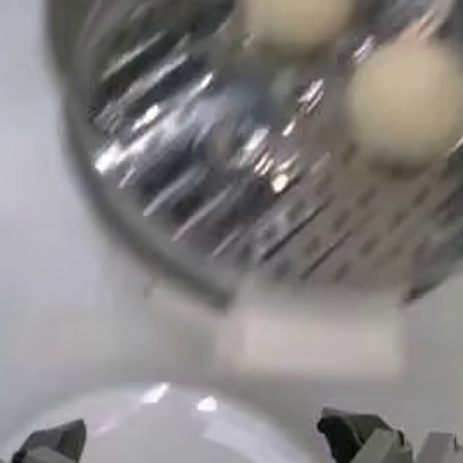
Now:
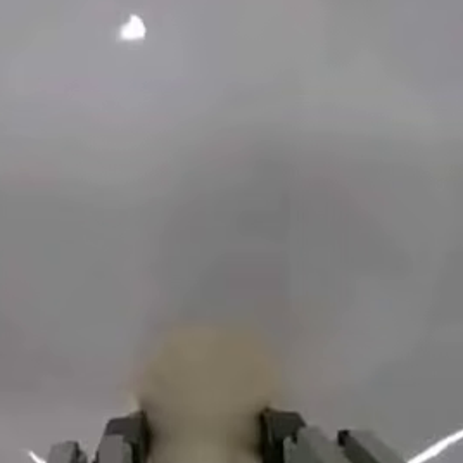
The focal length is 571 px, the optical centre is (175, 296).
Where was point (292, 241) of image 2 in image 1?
out of view
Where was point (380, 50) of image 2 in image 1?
out of view
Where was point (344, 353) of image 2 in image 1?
out of view
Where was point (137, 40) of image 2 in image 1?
out of view
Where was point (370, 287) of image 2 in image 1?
out of view
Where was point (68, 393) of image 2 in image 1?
out of view
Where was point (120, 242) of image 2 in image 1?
out of view
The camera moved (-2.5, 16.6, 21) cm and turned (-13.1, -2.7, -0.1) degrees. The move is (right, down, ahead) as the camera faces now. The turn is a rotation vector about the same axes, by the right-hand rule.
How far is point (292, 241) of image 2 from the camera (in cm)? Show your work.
Same point in image 1: out of view, so can't triangulate
Depth ≈ 25.4 cm
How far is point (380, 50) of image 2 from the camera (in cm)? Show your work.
Same point in image 1: out of view, so can't triangulate
Depth ≈ 25.1 cm
